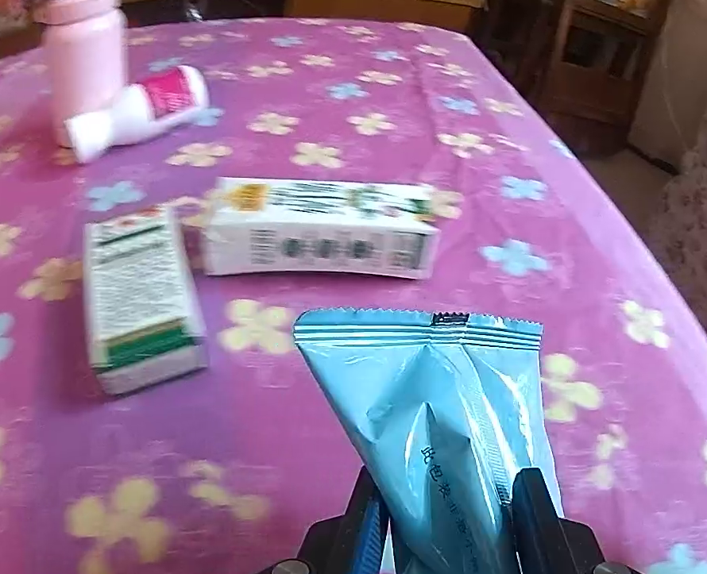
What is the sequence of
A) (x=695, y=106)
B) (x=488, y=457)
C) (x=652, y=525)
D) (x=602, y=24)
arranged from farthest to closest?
(x=695, y=106) > (x=602, y=24) > (x=652, y=525) > (x=488, y=457)

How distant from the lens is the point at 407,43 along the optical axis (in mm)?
603

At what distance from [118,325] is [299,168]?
187 mm

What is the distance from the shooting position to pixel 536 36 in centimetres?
122.4

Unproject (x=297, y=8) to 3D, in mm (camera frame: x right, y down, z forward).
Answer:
(-189, -778, 1205)

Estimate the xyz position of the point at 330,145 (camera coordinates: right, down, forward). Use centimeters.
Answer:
(-2.1, -11.0, 37.3)

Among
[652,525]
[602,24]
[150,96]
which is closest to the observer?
[652,525]

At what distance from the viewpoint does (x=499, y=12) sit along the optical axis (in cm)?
146.5

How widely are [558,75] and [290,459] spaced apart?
4.485ft

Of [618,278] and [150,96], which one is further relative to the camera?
[150,96]

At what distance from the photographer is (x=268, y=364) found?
22.6cm

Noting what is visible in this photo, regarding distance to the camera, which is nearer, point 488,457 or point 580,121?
point 488,457

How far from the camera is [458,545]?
0.308ft

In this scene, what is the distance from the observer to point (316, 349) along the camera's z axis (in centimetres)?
10.6

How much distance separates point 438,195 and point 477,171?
57 millimetres

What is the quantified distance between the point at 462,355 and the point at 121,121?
0.34 m

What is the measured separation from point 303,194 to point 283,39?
0.41 m

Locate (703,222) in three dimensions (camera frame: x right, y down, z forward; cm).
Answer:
(67.2, -15.6, 78.1)

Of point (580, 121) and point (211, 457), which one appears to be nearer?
point (211, 457)

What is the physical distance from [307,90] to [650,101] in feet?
4.70

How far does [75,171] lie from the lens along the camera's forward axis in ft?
1.09

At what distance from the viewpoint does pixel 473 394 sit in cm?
10.7

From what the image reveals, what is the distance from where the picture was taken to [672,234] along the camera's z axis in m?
0.88
